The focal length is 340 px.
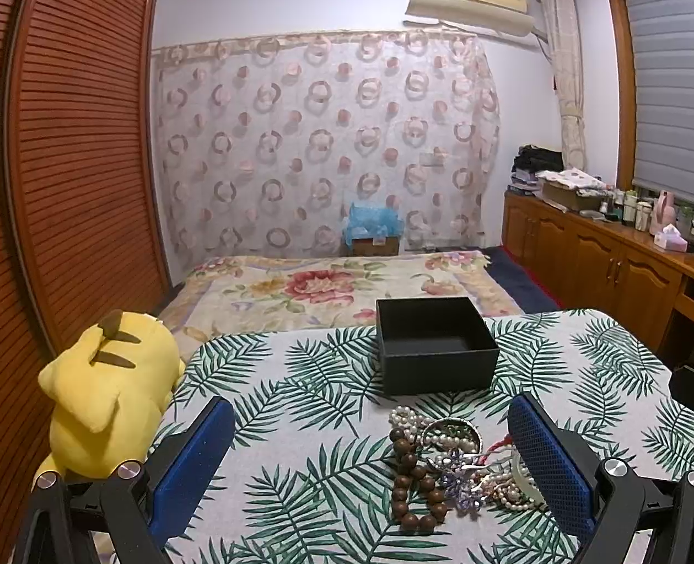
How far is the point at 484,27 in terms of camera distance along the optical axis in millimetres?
1748

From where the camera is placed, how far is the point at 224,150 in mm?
1983

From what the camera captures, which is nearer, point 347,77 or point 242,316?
point 242,316

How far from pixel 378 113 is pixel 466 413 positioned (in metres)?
2.080

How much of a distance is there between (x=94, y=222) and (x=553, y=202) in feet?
7.211

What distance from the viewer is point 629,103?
4.161 feet

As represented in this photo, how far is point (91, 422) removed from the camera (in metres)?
0.378

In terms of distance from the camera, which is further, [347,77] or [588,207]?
[347,77]

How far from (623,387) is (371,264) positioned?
1219mm

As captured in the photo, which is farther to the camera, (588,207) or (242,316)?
(588,207)

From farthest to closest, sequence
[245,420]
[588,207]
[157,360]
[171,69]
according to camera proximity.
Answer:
[171,69] > [588,207] > [157,360] > [245,420]

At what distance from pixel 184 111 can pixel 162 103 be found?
195mm

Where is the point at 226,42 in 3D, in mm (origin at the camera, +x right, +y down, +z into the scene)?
(-811, -1566, 1702)

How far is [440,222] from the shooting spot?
2.258 metres

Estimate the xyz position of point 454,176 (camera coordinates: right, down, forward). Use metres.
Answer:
(0.715, -0.721, 2.140)

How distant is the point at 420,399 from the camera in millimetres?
350

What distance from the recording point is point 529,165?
1960 mm

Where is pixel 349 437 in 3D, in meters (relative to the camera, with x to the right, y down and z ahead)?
(0.001, 0.151, 0.306)

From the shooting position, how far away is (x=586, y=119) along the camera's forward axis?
65.27 inches

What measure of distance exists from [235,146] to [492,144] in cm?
171.7

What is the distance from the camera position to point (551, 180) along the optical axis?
1.623 metres

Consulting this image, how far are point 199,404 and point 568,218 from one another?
1908 millimetres

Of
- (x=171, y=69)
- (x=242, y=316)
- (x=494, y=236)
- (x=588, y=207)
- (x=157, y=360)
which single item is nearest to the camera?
(x=157, y=360)
